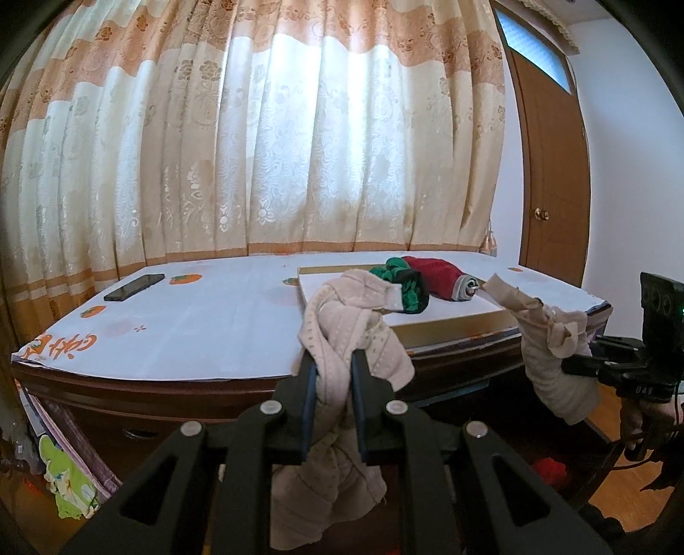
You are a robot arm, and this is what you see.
depth check: the desk located at <193, 324> beyond the beige garment located at <342, 337>? Answer yes or no.
yes
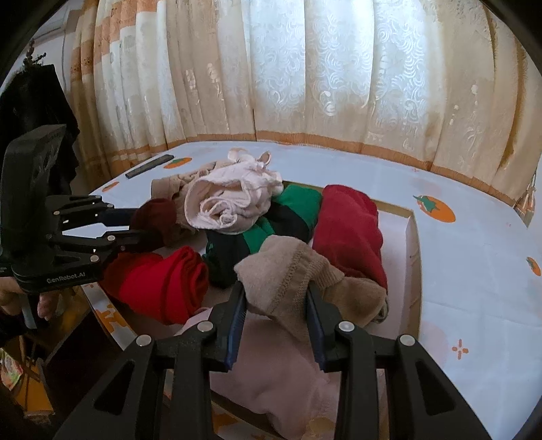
depth check: the spot at pixel <294, 73> beyond the open drawer located at <412, 243>? Answer yes or no.
yes
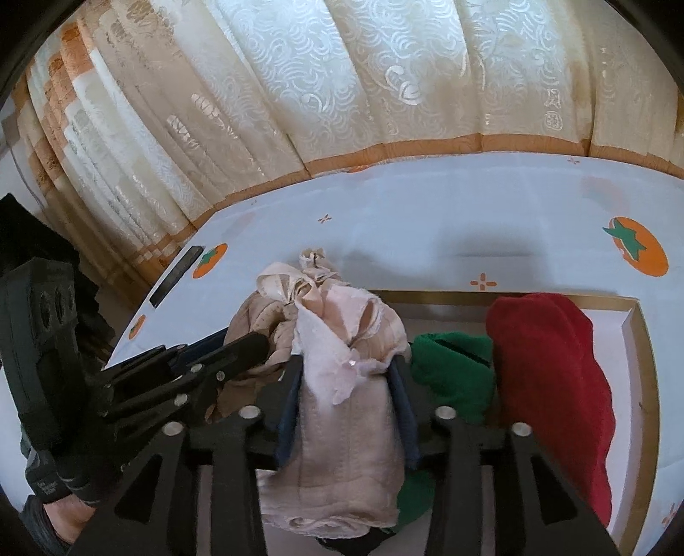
depth check: the pink garment located at <342, 406> beyond the curtain located at <342, 85>? Answer yes or no.
no
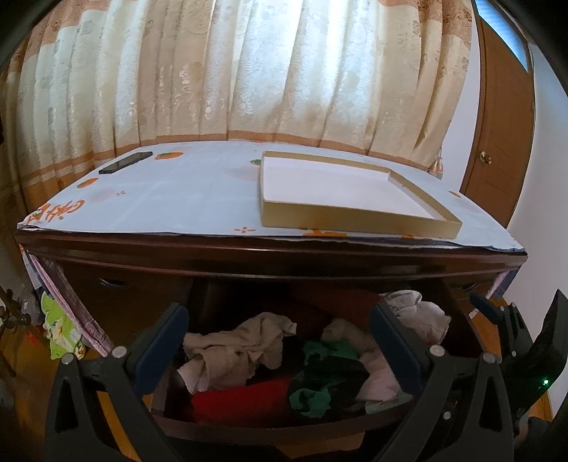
depth check: the shallow gold-rimmed box located at <359, 220> beyond the black phone located at <125, 161>? Answer yes or no.
no
